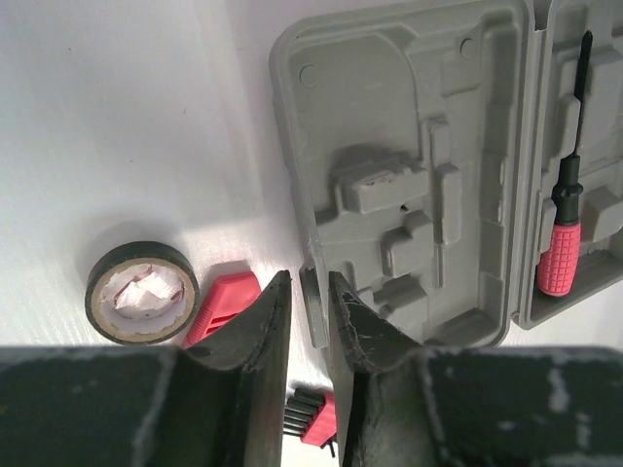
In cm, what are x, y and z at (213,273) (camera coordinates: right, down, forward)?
(-4.5, 1.8, 17.1)

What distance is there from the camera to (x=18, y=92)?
0.396 ft

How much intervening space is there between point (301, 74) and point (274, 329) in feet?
0.35

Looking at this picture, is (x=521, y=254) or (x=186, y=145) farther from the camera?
(x=521, y=254)

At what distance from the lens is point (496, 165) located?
0.20m

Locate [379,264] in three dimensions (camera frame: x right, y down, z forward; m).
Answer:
(0.033, 0.015, 0.194)

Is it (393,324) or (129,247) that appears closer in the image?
(129,247)

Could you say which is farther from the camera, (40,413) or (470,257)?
(470,257)

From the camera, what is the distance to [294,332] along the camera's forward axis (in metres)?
0.20

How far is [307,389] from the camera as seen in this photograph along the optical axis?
8.70 inches

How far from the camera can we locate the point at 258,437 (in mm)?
66

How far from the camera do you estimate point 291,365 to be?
21.0 cm

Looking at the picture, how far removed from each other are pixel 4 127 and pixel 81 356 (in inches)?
5.02

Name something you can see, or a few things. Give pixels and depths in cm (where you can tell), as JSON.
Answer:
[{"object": "black tape ring", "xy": [141, 292]}, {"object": "thin red-handled screwdriver", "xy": [560, 258], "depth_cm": 24.1}]

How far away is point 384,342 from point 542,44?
6.76 inches

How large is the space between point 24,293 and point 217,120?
3.88 inches

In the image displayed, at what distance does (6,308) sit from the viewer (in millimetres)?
141

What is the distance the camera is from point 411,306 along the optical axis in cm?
20.8
